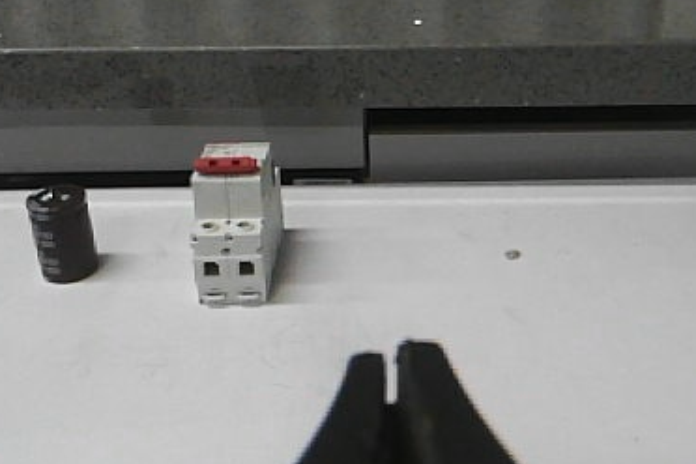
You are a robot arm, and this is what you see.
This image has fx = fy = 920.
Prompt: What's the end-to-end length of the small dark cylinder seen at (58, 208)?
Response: 5.1 centimeters

